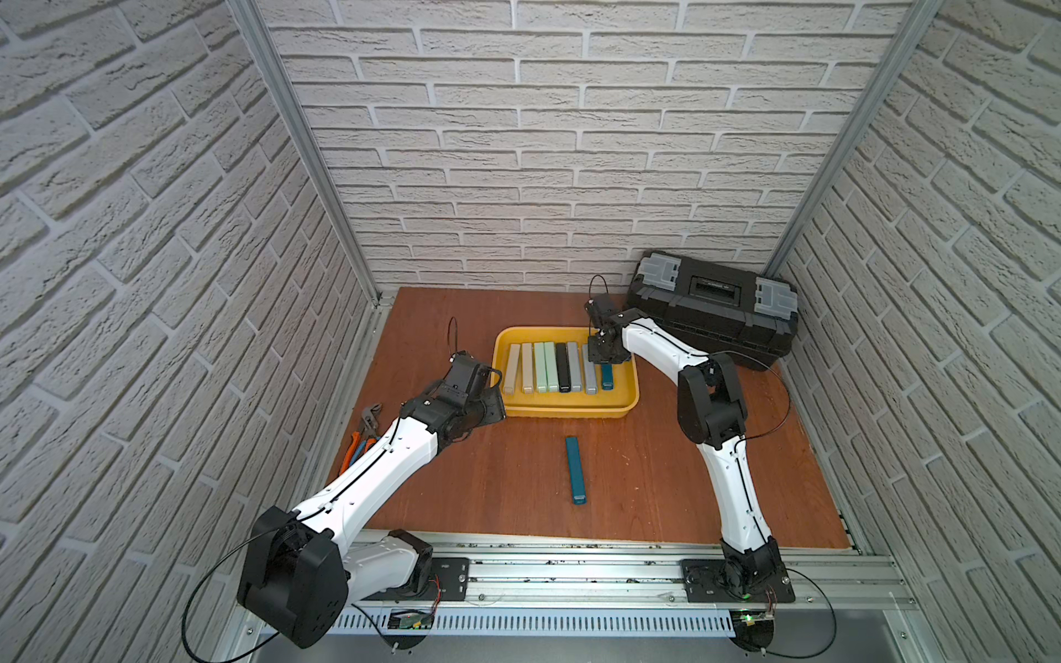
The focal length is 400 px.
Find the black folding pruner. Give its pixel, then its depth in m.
(561, 351), 1.062 m
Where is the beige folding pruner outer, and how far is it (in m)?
(513, 353), 1.057 m
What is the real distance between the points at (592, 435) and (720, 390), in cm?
36.5
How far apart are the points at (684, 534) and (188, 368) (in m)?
0.926
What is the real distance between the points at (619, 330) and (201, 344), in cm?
70.5
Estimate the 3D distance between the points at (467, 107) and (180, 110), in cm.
47.8
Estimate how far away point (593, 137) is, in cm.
89.8
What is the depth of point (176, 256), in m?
0.587
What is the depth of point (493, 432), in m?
0.947
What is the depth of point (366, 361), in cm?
109.4
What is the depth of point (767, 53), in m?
0.773
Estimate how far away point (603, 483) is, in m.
0.876
